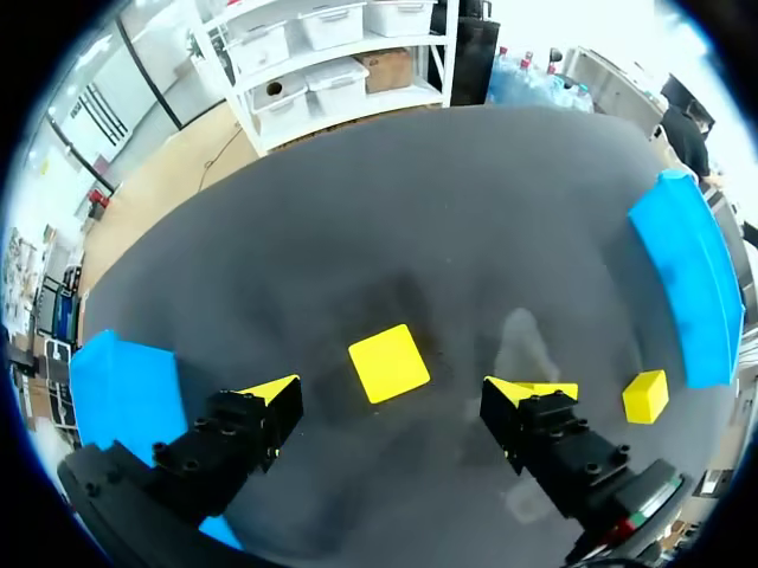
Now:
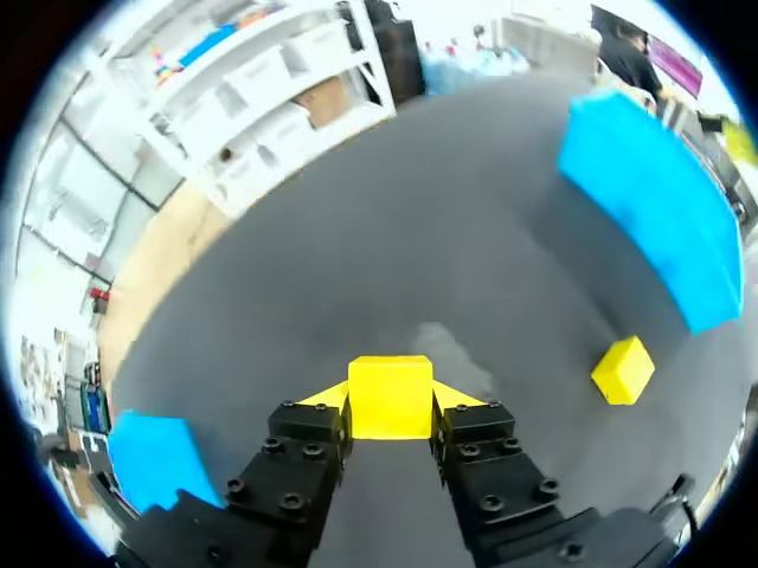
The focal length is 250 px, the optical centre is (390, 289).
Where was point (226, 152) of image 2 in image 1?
[276, 86]
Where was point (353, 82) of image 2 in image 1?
[419, 60]
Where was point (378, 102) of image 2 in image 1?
[438, 88]
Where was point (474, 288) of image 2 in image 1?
[559, 291]
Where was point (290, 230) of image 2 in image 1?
[386, 173]
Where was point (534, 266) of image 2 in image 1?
[601, 290]
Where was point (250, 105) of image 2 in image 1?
[314, 49]
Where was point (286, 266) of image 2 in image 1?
[377, 208]
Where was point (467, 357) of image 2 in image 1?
[545, 352]
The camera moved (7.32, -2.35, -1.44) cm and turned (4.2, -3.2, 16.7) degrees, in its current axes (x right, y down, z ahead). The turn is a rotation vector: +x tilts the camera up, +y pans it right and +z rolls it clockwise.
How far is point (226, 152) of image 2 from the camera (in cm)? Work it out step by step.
Same point in image 1: (276, 86)
Lens distortion: too large to triangulate
Depth by eye ≈ 85.4 cm
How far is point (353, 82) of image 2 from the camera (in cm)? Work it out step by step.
Same point in image 1: (419, 60)
Lens distortion: too large to triangulate
Depth by eye ≈ 117.7 cm
